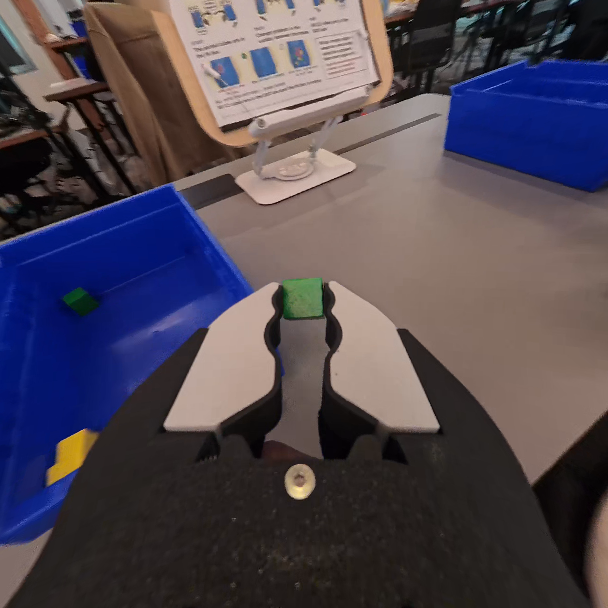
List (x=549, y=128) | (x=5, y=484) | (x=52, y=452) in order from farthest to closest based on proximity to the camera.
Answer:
(x=549, y=128) → (x=52, y=452) → (x=5, y=484)

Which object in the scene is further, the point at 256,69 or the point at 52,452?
the point at 256,69

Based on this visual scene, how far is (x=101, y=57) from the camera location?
3.798 ft

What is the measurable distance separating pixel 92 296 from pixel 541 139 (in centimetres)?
70.7

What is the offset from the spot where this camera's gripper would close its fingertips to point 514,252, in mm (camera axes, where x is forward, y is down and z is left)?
(178, -56, -267)

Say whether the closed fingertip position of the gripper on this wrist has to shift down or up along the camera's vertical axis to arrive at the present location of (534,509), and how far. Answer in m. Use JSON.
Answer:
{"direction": "down", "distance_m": 0.049}

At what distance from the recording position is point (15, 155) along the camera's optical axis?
1.637 metres

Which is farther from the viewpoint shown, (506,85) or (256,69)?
(506,85)

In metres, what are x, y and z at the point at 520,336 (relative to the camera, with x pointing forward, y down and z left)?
(0.250, 0.031, -0.212)

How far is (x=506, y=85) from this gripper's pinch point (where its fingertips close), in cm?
70.8

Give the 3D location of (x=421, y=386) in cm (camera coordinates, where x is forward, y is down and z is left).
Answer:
(7.2, 2.3, -3.3)

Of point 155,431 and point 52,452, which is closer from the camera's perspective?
point 155,431

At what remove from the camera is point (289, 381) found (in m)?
0.250

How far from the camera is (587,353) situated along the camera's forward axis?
23.1cm

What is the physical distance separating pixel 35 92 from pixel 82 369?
16.406 ft

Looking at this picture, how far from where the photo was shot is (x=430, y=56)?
2383 millimetres

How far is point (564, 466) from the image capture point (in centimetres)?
28.3

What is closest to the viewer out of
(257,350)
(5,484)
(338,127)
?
(257,350)

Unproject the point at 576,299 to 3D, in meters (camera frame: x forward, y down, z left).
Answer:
(0.267, -0.004, -0.285)

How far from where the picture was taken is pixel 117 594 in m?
0.037

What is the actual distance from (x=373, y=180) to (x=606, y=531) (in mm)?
530

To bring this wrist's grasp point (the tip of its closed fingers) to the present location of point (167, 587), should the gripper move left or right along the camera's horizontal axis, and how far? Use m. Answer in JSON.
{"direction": "left", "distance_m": 0.019}

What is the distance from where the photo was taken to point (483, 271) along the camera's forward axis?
1.013ft

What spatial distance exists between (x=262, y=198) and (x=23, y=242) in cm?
34.0

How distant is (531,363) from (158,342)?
0.384m

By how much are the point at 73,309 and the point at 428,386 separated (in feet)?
1.461

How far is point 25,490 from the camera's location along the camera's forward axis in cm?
18.2
